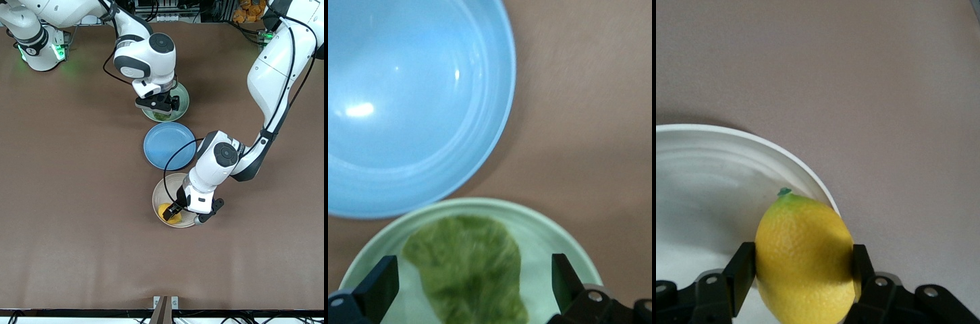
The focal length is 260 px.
- how far from the green plate seen at (x=562, y=233) are the gripper tips right now
- About 6.1 cm.
- Please check if the fingers are aligned to the lettuce seen at (x=468, y=267) within 1 cm.
- Nope.
- How far is it, along the gripper's heading, from the fingertips to the lettuce seen at (x=468, y=267)?
- About 2.4 cm.
